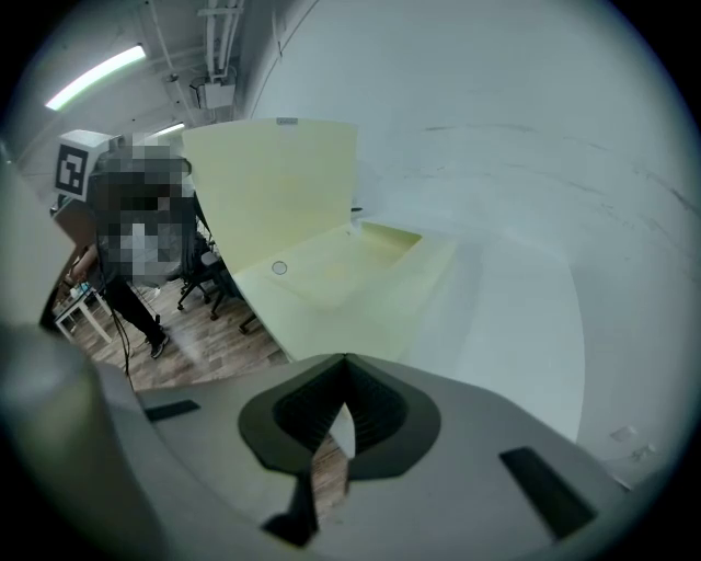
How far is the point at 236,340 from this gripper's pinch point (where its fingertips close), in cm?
143.1

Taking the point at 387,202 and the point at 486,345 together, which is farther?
the point at 387,202

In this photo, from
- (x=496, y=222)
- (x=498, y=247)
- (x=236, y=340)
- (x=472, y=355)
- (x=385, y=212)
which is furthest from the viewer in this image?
(x=236, y=340)

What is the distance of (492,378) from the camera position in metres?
0.13

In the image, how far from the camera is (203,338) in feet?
3.72

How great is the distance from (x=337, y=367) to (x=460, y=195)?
0.59m

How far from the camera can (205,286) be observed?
1646 mm

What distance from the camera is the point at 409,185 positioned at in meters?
0.58

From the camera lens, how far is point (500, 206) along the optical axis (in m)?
0.36

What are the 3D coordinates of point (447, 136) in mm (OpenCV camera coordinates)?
(299, -438, 380)

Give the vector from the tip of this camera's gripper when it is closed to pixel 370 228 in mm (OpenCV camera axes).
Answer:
(53, -168, 276)

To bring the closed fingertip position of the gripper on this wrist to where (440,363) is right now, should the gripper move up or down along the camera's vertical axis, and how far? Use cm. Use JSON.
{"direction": "down", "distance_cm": 4.4}

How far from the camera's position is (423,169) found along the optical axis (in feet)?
1.64

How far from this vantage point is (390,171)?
2.004ft

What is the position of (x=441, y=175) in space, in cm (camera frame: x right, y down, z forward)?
(30.2, -33.6, 46.1)

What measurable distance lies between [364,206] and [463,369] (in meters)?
0.77

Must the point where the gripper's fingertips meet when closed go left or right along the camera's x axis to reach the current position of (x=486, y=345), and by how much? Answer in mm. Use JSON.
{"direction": "right", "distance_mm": 176}

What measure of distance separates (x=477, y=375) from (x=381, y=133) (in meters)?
0.81

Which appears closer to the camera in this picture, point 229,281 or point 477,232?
point 477,232

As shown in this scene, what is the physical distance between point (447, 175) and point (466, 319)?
19.09 inches

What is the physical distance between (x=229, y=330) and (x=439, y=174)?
5.654 feet

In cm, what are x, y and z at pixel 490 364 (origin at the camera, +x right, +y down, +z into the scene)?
(15.9, 10.1, 14.4)

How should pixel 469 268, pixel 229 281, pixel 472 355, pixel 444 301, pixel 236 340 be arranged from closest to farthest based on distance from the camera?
1. pixel 472 355
2. pixel 444 301
3. pixel 469 268
4. pixel 229 281
5. pixel 236 340

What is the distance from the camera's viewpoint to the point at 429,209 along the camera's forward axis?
21.75 inches

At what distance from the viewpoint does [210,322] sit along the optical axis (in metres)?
1.27

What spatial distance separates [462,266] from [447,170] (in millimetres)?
364

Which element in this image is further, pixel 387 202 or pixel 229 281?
pixel 229 281
